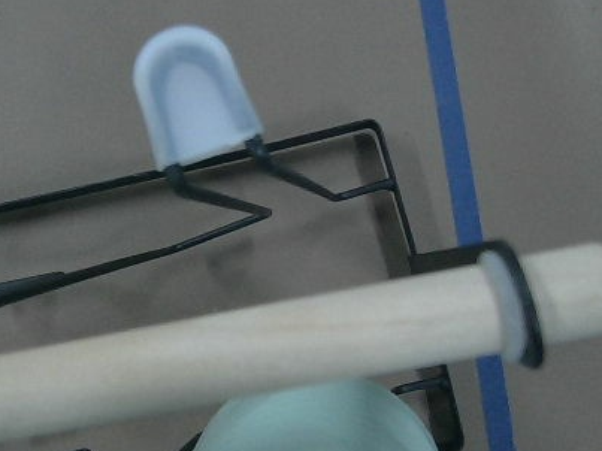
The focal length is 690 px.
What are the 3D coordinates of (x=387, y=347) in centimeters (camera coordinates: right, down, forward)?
(1.3, 1.8, 10.3)

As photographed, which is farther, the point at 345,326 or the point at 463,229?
the point at 463,229

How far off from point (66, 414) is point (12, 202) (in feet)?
0.69

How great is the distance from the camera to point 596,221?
280 mm

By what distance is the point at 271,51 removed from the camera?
29.4cm

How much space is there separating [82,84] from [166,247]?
8.0 centimetres

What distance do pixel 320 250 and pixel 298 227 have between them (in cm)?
1.3

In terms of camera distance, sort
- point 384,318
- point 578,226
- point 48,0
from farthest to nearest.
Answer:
point 48,0 → point 578,226 → point 384,318

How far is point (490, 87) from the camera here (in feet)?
0.94

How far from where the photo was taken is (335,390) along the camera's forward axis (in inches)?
6.50

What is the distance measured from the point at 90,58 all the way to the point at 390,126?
0.13 m

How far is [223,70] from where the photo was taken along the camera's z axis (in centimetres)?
12.8

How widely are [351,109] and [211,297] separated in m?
0.10

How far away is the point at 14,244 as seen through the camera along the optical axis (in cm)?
29.3

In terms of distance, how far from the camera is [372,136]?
0.29m

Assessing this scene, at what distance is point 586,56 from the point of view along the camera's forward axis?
0.937 feet

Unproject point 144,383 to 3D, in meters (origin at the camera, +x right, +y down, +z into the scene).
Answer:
(-0.024, 0.024, 0.105)

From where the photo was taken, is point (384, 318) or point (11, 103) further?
point (11, 103)

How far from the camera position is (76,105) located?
0.30m

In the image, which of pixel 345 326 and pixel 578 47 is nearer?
pixel 345 326

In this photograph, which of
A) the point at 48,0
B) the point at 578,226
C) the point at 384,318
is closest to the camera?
the point at 384,318

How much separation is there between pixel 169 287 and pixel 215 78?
0.17 m

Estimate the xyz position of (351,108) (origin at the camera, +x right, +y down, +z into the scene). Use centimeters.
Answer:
(2.1, -4.9, 29.0)
